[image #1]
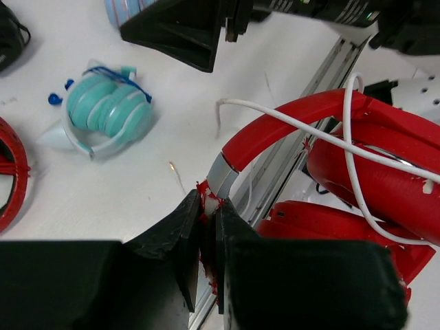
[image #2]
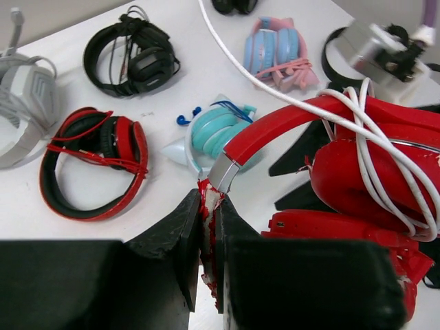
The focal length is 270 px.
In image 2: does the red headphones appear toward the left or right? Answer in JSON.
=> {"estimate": "left"}
